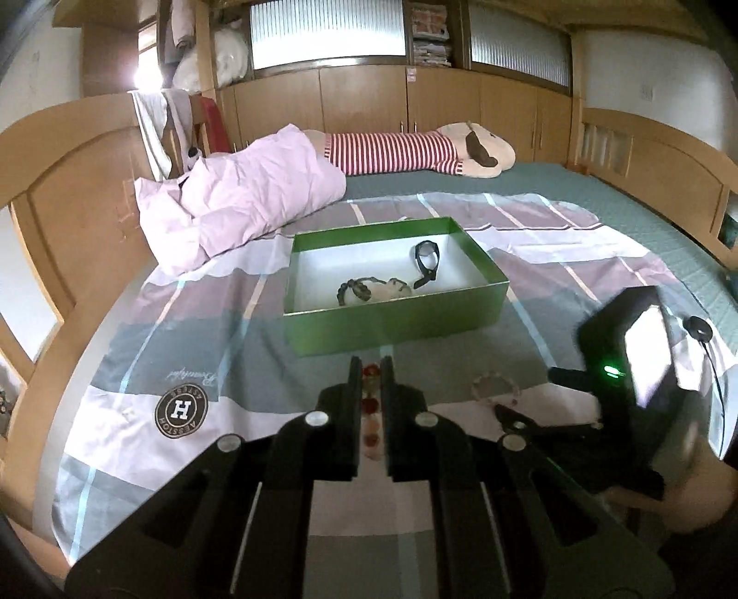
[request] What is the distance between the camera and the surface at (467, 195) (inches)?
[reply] Roughly 29.1 inches.
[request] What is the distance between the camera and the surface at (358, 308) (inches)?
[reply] Roughly 12.0 inches.
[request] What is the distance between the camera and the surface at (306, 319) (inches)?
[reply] Roughly 11.9 inches.
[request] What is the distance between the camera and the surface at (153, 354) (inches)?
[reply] Roughly 13.4 inches.
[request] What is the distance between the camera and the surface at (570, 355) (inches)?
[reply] Roughly 12.0 inches.
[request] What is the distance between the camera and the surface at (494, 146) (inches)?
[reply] Roughly 37.7 inches.
